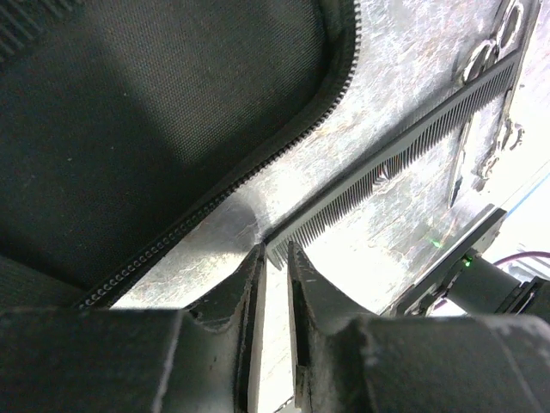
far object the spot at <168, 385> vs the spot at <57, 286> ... spot at <57, 286>
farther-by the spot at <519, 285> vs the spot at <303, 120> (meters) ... 0.26
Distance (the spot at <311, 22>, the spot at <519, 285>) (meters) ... 0.39
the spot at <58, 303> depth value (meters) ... 0.08
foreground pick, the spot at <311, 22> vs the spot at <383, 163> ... spot at <311, 22>
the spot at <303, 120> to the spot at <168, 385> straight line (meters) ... 0.07
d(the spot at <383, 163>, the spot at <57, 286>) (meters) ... 0.15
